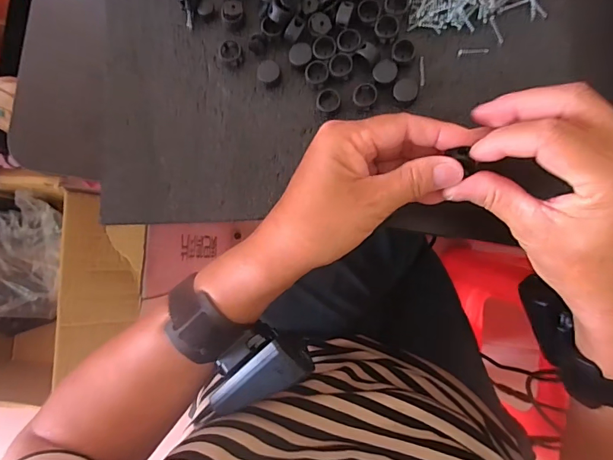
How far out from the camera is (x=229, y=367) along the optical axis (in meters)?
0.263

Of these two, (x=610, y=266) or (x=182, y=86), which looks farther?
(x=182, y=86)

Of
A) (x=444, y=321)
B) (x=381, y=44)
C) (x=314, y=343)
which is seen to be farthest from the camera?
(x=444, y=321)

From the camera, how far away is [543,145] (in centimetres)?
20.5

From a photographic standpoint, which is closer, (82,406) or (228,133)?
(82,406)

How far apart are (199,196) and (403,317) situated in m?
0.273

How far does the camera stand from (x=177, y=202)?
304mm

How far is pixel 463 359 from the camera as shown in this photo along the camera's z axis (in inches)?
18.98

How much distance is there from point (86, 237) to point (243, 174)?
310 millimetres

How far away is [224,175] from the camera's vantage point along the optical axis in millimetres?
305

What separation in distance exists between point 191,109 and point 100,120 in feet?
0.240

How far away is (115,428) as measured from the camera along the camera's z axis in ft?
0.842

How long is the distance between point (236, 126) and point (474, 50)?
176 millimetres

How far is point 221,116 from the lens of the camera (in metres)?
0.310

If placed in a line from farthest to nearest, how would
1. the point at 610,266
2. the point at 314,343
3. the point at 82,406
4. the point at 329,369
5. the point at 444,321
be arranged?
the point at 444,321 > the point at 314,343 > the point at 329,369 > the point at 82,406 > the point at 610,266

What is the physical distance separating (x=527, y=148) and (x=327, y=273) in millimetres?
255

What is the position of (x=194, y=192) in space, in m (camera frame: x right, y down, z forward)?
(-0.084, -0.028, 0.305)

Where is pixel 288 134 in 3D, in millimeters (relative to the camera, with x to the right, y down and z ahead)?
(-14, -71, 305)

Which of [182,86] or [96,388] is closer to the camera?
[96,388]

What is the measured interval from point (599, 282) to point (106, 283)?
0.516 meters

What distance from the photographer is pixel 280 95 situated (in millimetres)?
307

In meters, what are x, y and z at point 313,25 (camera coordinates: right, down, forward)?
(0.004, -0.144, 0.293)

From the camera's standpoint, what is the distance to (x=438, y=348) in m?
0.478
